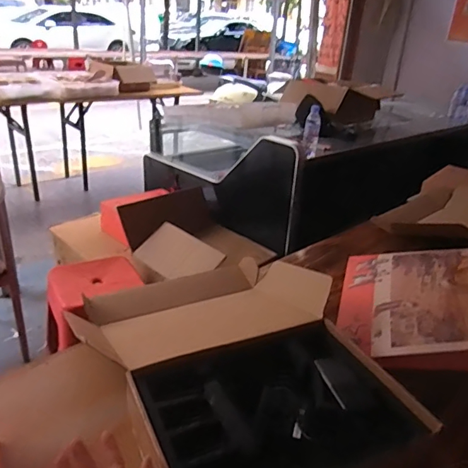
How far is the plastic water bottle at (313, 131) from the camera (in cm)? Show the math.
Edge pixels: (315, 104), (307, 158)
Physical span: about 21.8 cm
Apparent span = sqrt((315 - 307)^2 + (158 - 104)^2) = 55 px
Focal length: about 450 px
Depth = focal length * physical span / apparent span = 450 * 21.8 / 55 = 178.4 cm
